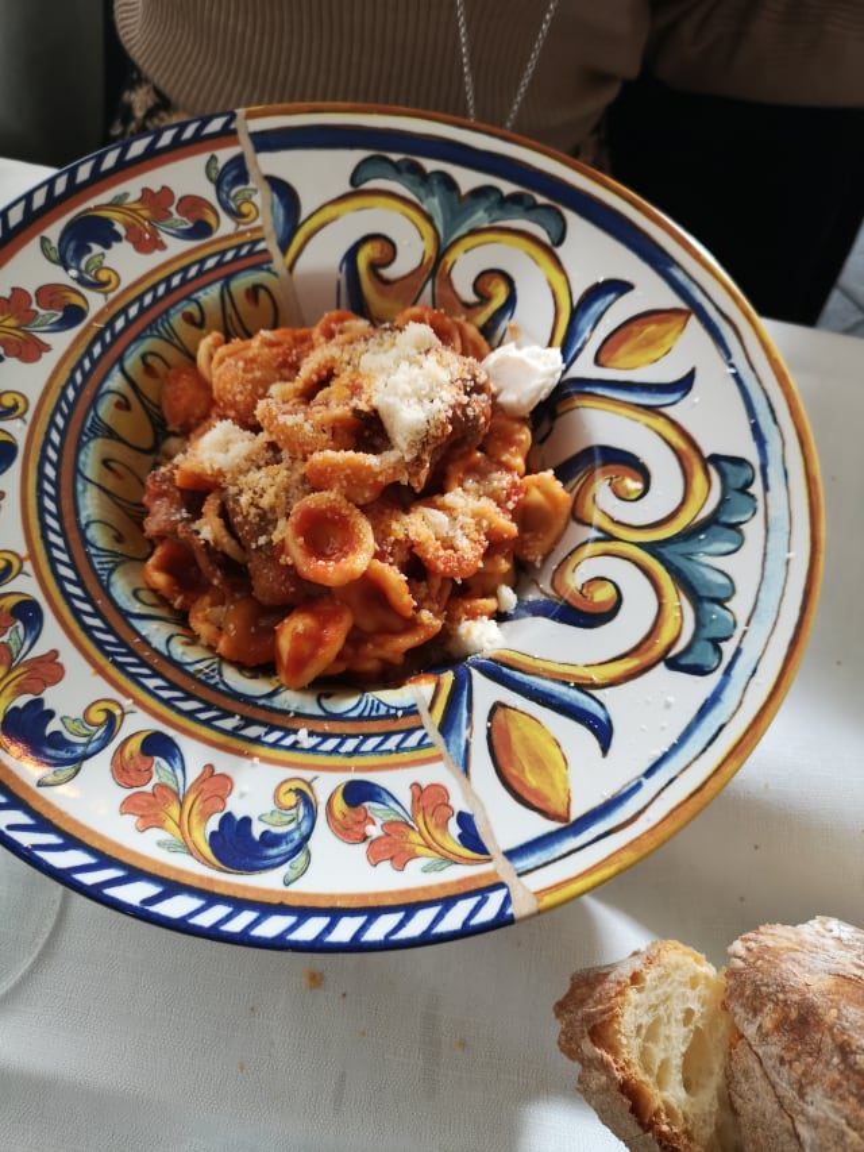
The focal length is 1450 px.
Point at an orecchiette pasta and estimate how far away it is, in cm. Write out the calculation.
Pixel: (343, 497)
Edge pixels: (145, 530), (550, 473)
Apparent size = √((550 − 145)² + (530 − 473)²) = 409 px
Real size ≈ 13.5 cm
Distance from the camera = focal length × real size ÷ apparent size = 1450 × 13.5 ÷ 409 = 47.9 cm
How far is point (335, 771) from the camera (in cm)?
42.6
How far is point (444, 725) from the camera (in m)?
0.43
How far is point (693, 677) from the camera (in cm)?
43.3
